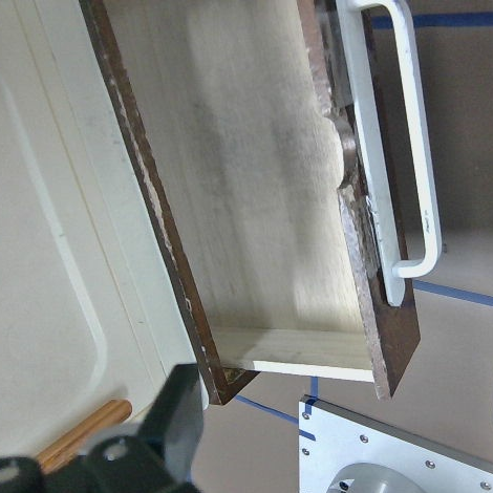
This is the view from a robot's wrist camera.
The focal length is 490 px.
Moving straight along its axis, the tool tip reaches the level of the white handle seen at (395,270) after 14.5 centimeters.
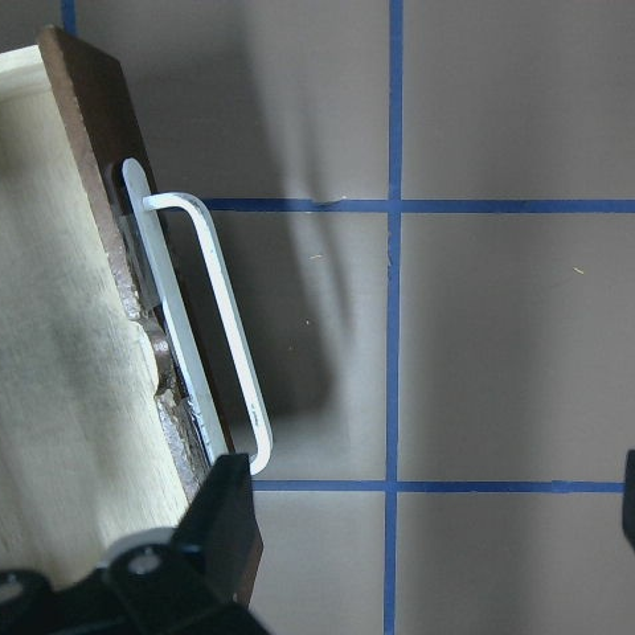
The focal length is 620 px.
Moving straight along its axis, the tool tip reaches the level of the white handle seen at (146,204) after 17.4 centimeters.
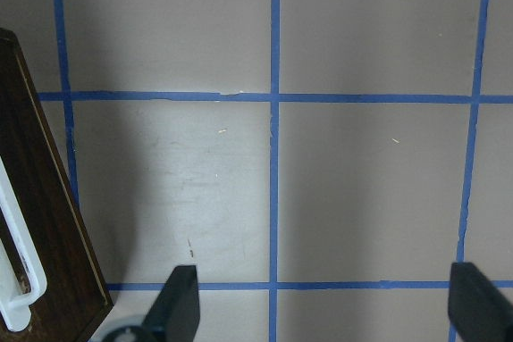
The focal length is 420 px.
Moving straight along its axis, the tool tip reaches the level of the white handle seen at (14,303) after 15.9 centimeters.
